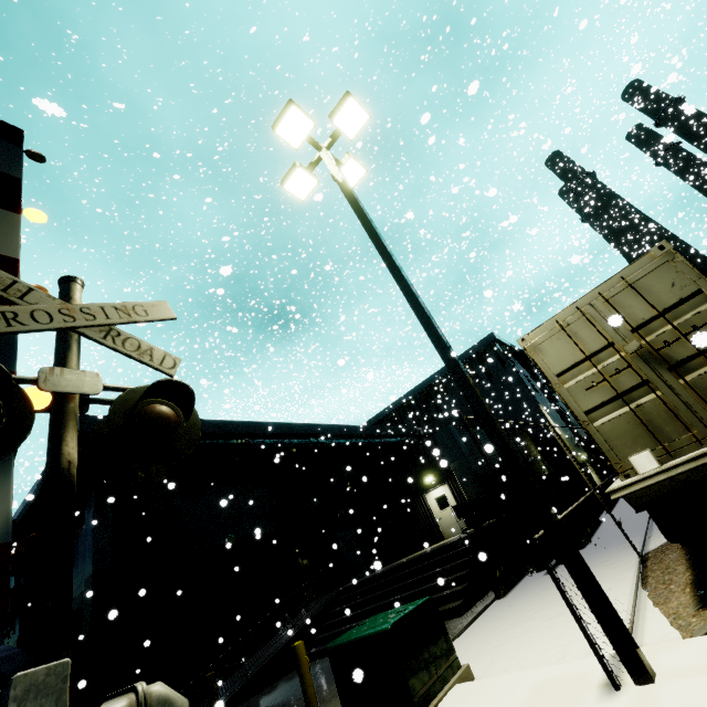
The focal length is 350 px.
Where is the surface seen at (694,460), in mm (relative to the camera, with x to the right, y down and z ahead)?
(4270, 1336, 4430)

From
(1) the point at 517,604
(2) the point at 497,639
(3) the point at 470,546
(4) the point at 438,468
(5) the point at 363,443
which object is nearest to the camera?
(2) the point at 497,639

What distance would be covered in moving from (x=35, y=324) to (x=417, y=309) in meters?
4.56

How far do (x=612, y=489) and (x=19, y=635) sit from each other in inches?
986

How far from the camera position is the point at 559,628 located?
5.89 meters

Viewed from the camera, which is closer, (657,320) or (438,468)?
(657,320)

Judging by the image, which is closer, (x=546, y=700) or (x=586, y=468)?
(x=546, y=700)

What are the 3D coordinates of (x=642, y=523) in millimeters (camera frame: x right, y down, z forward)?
(9002, 5284, 11016)

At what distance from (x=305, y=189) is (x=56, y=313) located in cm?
679

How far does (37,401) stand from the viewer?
2.73 meters

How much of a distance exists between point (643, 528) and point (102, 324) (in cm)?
1386

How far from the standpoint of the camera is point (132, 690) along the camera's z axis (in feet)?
6.66

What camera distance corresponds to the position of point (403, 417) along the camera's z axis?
40.3m

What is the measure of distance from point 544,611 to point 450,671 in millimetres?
2970

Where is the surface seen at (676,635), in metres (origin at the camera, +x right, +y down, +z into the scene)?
(3.80, 3.32, 4.16)

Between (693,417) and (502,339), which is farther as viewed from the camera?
(502,339)

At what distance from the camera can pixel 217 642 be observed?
1355cm

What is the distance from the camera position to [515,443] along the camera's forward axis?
2681 centimetres

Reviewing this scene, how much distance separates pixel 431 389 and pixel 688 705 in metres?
36.4

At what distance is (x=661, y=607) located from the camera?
5016mm

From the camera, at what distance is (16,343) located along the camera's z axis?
9.43 feet

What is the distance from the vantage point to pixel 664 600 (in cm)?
513

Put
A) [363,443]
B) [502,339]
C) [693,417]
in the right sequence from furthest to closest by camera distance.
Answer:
[502,339], [363,443], [693,417]
